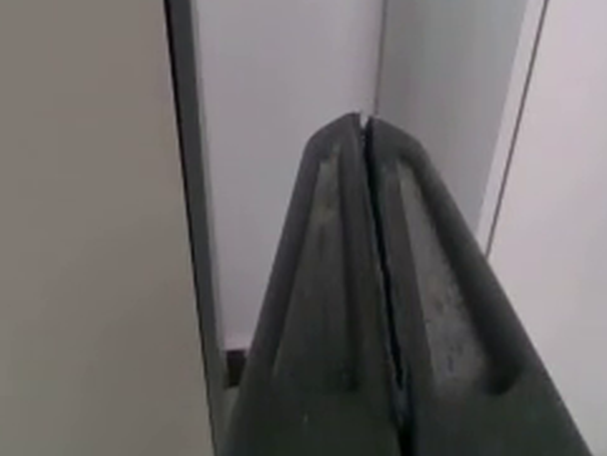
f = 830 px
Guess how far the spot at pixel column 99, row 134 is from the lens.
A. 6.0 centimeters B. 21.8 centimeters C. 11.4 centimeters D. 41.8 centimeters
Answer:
D.
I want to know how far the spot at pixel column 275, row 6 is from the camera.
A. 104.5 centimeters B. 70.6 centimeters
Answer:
B.
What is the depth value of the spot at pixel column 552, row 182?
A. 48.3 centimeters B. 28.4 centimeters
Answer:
A.
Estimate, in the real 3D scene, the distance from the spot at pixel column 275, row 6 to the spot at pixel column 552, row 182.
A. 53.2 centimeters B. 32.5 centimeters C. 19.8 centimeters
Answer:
B.
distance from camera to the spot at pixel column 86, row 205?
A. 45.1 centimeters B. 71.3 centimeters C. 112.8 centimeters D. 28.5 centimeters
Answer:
A.
